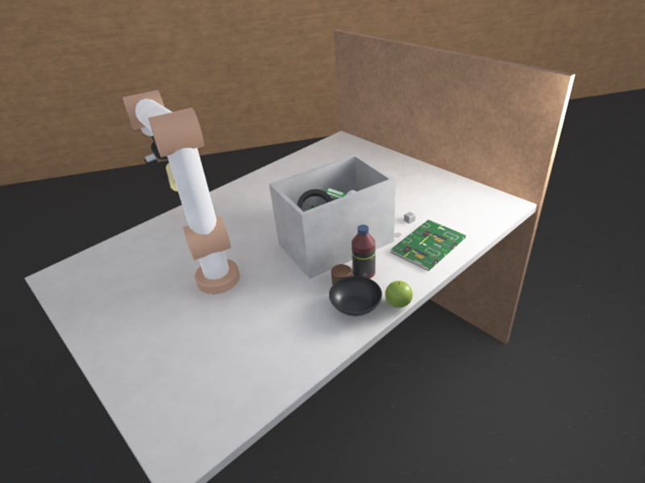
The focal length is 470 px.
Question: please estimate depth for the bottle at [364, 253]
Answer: 1.27 m.

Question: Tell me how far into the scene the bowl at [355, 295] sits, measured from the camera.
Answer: 1.27 m.

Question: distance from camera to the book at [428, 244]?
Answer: 1.41 m.

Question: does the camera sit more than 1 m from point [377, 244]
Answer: Yes.

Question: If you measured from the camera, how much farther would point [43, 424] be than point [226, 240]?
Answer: 0.57 m.

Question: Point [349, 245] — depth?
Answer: 1.36 m.

